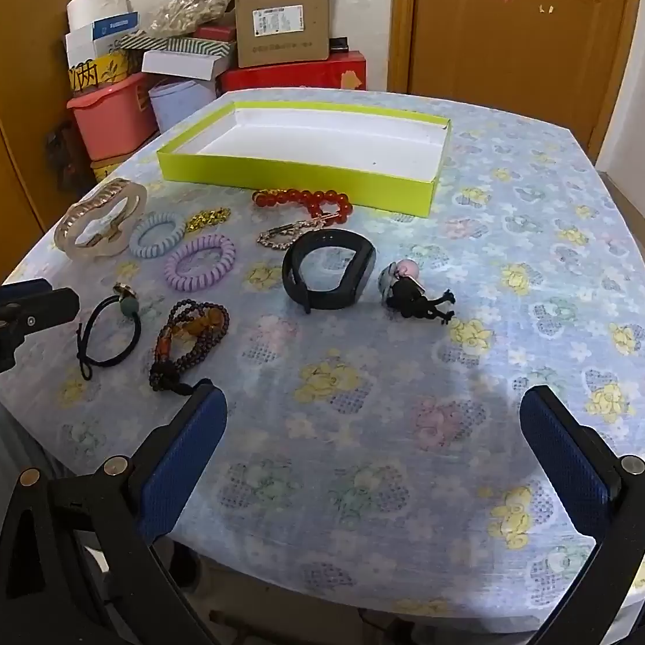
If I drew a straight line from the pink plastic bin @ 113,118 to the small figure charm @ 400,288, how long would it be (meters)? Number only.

0.958

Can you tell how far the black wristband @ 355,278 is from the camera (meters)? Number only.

0.211

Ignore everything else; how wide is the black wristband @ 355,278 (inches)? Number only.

2.2

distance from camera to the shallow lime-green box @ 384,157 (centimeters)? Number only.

34.4

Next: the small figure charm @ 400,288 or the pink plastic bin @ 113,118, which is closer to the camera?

small figure charm

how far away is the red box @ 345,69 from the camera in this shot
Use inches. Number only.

32.7

